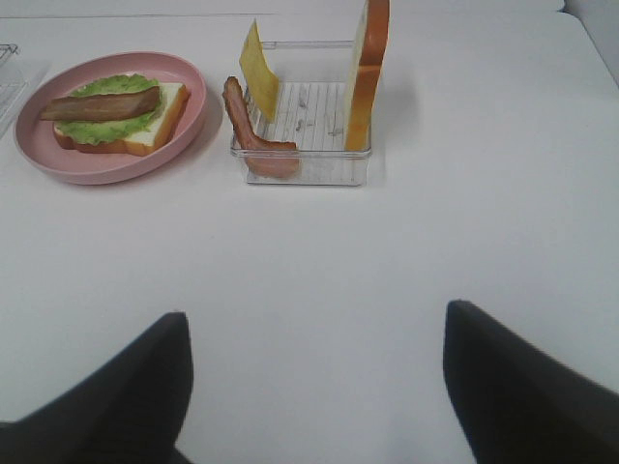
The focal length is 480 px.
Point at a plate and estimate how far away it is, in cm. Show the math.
Location: (73, 166)
Edges: (20, 149), (205, 88)
Apparent size = √((205 - 20)² + (149 - 88)²) = 195 px
True size ≈ 19.8 cm
Distance = focal length · true size / apparent size = 480 · 19.8 / 195 = 48.7 cm
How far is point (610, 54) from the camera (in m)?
0.57
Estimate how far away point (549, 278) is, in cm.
39.5
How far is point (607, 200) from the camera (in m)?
0.45
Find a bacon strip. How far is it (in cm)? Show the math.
Location: (110, 106)
Edges: (40, 114), (157, 100)
Apparent size = √((157 - 40)² + (114 - 100)²) = 118 px
True size ≈ 12.5 cm
Distance = focal length · true size / apparent size = 480 · 12.5 / 118 = 50.8 cm
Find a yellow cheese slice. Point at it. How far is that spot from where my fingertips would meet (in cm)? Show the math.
Where the fingertips would meet: at (329, 376), depth ≈ 11.6 cm
Yellow cheese slice: at (263, 82), depth ≈ 53.8 cm
Ahead = object depth - fingertip depth = 53.8 - 11.6 = 42.2 cm
Right of the fingertips ≈ -5.6 cm
Down from the fingertips ≈ -18.5 cm
Total distance = √(ahead² + right² + down²) = √(42.2² + (-5.6)² + (-18.5)²) = 46.4 cm
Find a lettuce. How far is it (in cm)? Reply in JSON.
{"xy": [108, 130], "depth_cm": 50.7}
